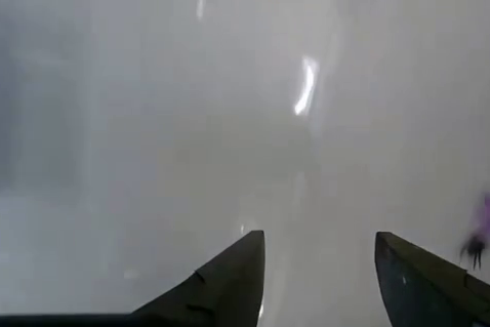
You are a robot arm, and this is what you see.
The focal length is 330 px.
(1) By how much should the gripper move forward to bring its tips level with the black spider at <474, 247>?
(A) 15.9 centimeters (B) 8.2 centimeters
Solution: A
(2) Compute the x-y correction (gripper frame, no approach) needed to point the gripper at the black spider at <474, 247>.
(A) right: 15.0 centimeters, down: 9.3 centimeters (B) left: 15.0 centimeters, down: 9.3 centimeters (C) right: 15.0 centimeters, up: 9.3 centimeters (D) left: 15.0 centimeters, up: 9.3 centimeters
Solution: A
